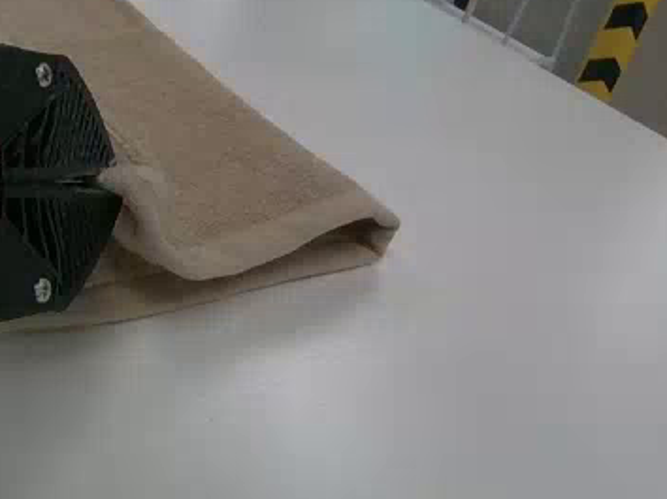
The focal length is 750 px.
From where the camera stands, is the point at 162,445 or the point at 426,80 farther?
the point at 426,80

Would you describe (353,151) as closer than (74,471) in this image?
No

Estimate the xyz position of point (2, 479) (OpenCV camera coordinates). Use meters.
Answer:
(-0.077, 0.054, 0.182)

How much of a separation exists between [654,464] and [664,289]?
0.14 meters

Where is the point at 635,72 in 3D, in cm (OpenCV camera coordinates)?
(100.8, -59.0, 238.5)

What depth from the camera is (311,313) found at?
26.9cm

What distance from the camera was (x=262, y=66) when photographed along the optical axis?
18.29 inches

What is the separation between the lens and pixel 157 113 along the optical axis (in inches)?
13.17

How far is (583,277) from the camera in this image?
13.87 inches

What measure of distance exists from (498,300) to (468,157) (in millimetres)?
148

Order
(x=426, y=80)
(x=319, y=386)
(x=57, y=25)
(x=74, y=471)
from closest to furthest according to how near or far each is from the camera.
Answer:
1. (x=74, y=471)
2. (x=319, y=386)
3. (x=57, y=25)
4. (x=426, y=80)

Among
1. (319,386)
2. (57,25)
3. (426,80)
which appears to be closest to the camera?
(319,386)

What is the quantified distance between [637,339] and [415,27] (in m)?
0.43

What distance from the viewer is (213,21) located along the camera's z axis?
51.4cm

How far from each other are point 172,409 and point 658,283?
0.858 feet

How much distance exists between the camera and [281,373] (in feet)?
0.78

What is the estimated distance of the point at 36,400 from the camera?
0.20 m

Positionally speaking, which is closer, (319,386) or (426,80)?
(319,386)

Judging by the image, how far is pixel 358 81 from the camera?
0.49m

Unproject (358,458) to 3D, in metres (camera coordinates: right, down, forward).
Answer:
(0.008, 0.059, 0.219)

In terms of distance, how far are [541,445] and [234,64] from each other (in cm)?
30.2

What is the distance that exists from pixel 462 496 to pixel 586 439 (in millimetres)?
61

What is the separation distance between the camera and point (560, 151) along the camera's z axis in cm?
50.0
